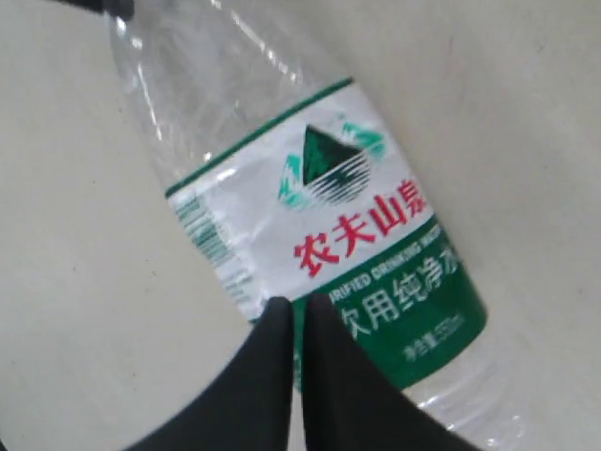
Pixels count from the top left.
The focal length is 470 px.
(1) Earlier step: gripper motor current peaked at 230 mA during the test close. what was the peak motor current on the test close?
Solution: 230 mA
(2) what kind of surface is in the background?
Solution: It's a plain, light beige or greyish surface.
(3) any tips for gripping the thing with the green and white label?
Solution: Grip it gently around the middle, since the thin clear plastic can crush easily.
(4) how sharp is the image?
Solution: A bit soft and low-res
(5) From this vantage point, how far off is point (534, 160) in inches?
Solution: 6 inches.
